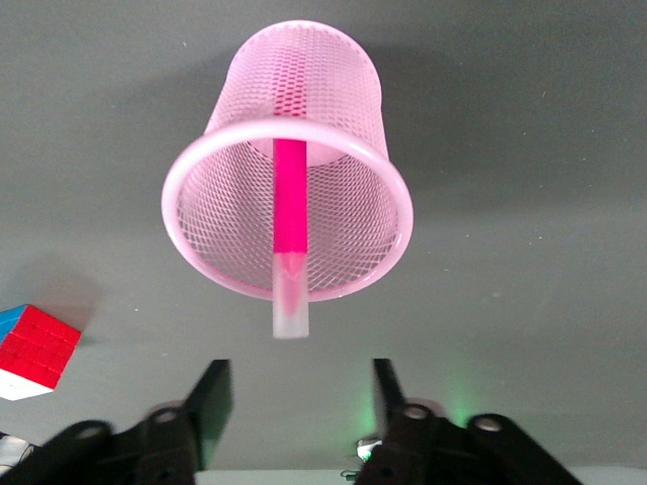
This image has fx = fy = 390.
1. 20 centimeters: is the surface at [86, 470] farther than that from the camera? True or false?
False.
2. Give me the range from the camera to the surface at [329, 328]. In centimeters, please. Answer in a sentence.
The camera depth at the surface at [329, 328] is 37.8 centimeters.
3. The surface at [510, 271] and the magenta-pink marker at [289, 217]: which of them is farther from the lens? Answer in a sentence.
Depth comparison of the surface at [510, 271] and the magenta-pink marker at [289, 217]: the farther is the surface at [510, 271].
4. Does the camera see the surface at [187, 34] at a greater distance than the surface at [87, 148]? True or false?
False.
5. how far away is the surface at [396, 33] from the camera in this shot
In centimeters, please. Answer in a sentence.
Along the camera's viewing axis, the surface at [396, 33] is 18.2 centimeters out.
